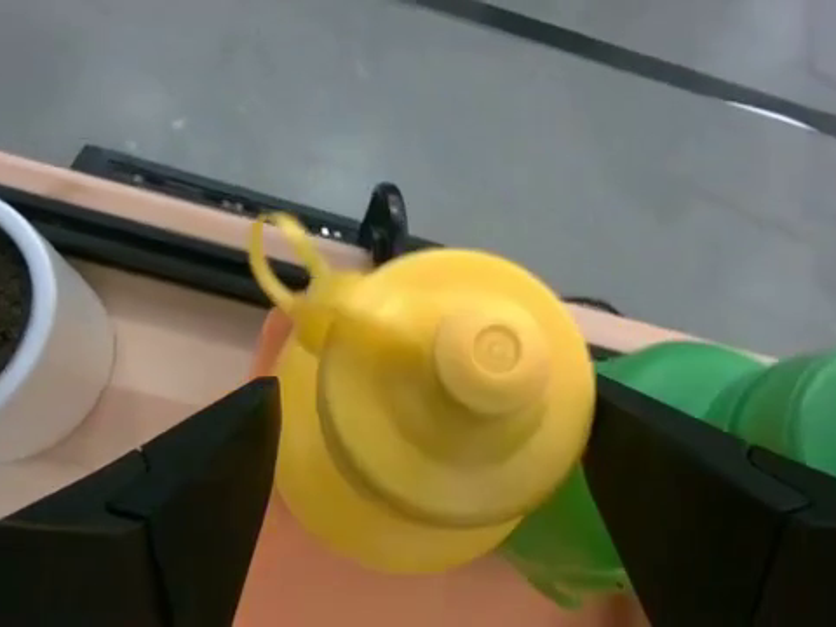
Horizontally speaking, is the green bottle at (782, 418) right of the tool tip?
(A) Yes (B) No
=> A
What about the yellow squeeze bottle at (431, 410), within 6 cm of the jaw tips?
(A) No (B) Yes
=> B
